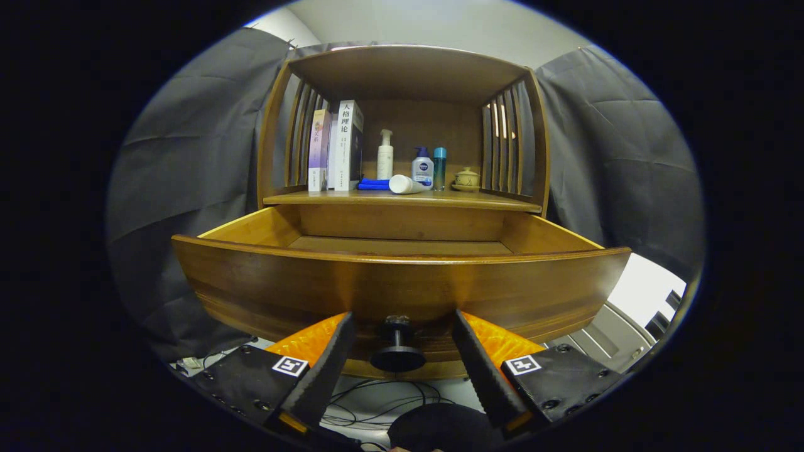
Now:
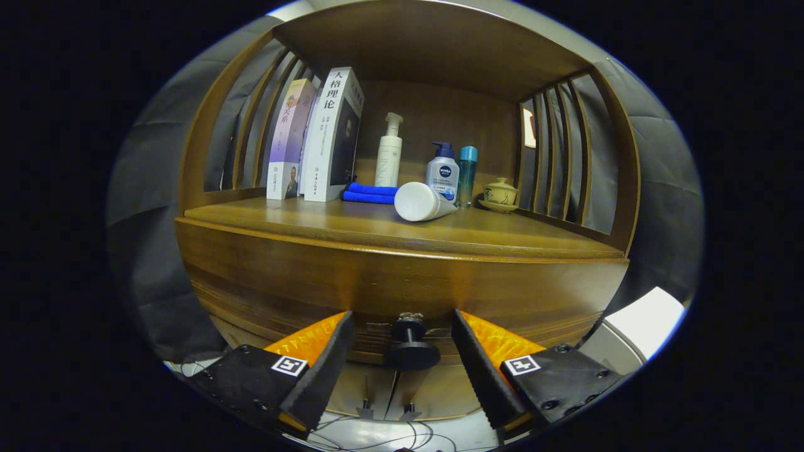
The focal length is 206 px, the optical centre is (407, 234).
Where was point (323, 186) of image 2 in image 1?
[347, 181]
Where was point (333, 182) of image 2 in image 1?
[351, 179]
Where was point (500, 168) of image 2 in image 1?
[470, 157]
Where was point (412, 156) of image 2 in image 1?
[401, 157]
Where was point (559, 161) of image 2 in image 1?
[506, 150]
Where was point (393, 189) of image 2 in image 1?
[388, 181]
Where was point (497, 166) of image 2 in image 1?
[467, 156]
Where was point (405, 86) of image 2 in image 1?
[391, 103]
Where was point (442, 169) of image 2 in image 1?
[421, 165]
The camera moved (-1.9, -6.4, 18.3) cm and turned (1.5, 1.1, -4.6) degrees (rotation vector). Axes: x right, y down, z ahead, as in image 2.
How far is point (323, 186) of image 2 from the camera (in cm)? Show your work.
Match in image 1: (347, 181)
Lens distortion: too large to triangulate
Depth by eye ≈ 26.7 cm
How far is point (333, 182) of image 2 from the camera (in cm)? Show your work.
Match in image 1: (351, 179)
Lens distortion: too large to triangulate
Depth by eye ≈ 29.3 cm
